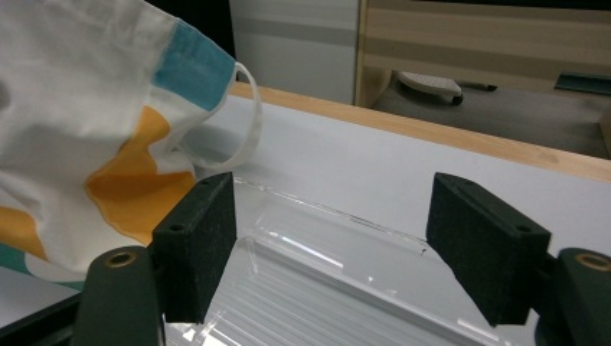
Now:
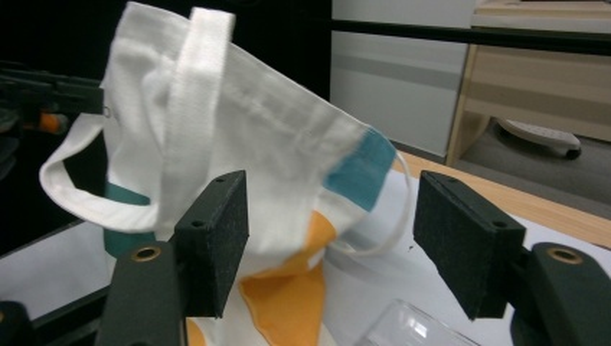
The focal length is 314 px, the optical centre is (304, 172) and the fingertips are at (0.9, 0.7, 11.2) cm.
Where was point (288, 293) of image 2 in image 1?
[149, 200]
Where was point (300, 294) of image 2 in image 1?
[161, 201]
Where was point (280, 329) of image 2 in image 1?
[134, 223]
